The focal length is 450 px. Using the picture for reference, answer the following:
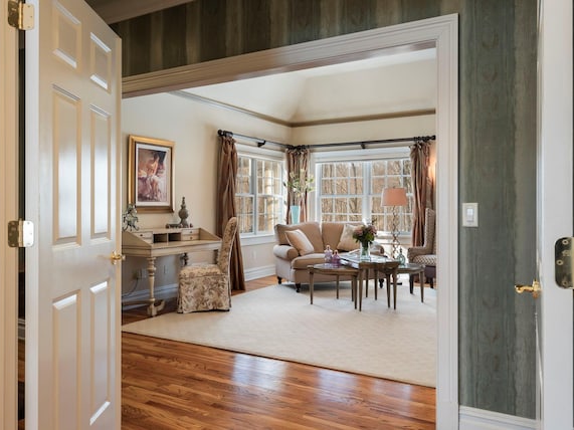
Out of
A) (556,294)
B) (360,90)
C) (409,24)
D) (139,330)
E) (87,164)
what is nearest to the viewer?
(556,294)

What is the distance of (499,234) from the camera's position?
2.29 metres

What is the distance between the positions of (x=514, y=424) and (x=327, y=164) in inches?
265

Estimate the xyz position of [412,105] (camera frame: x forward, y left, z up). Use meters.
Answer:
(7.63, -2.11, 1.83)

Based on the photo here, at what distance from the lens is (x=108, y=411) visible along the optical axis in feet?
6.79

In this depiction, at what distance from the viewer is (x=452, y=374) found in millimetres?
2366

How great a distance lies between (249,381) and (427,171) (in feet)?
17.6

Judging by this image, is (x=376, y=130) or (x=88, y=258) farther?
(x=376, y=130)

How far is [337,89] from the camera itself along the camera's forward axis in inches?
315

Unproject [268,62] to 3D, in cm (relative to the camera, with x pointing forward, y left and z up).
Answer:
(288, 12, 97)

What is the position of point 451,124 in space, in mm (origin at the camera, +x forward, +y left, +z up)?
(2364, -857, 473)

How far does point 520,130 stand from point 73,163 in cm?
204

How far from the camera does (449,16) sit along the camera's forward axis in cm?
236

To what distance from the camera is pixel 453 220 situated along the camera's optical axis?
7.74 ft

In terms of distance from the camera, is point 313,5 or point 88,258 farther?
point 313,5

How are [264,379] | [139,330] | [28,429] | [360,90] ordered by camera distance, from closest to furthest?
[28,429]
[264,379]
[139,330]
[360,90]

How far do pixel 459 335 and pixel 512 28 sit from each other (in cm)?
157

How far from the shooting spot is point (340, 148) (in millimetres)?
8302

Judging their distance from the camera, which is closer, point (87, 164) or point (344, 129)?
point (87, 164)

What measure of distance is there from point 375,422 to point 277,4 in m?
2.56

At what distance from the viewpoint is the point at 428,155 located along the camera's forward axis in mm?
7463

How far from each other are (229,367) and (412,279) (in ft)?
11.7

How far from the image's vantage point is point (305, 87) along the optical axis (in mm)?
8176
